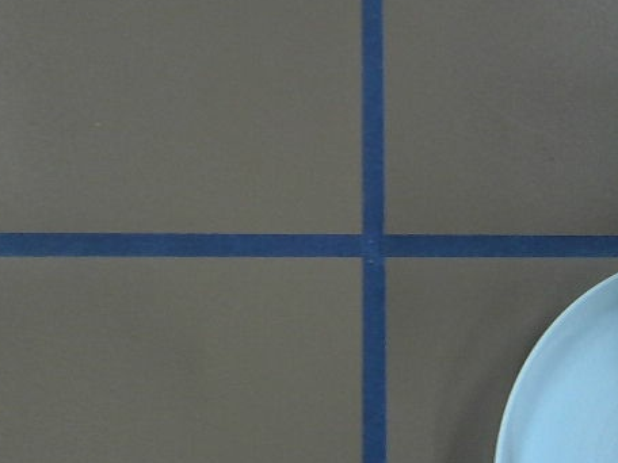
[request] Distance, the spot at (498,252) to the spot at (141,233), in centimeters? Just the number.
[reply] 15.6
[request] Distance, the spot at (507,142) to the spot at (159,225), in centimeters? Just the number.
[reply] 16.1
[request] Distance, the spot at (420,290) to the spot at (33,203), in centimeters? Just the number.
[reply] 17.2
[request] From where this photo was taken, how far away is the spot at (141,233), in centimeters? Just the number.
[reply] 27.7
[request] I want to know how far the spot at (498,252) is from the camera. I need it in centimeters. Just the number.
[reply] 28.2
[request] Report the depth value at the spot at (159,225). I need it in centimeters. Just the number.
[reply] 27.8
